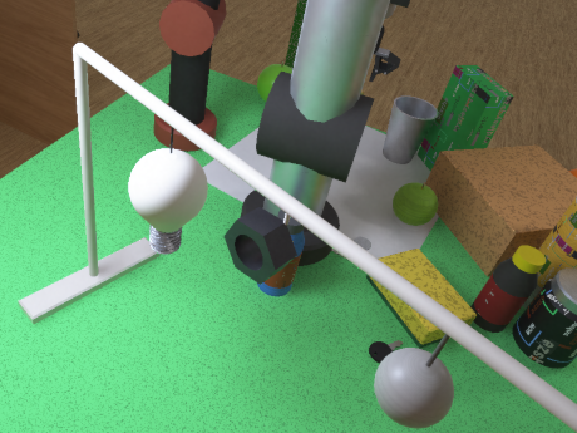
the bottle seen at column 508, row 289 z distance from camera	61 cm
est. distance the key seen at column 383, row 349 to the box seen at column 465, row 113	39 cm
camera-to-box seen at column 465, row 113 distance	80 cm
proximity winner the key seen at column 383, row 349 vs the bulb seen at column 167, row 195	The bulb
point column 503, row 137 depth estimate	245 cm
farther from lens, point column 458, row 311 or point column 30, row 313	Point column 458, row 311
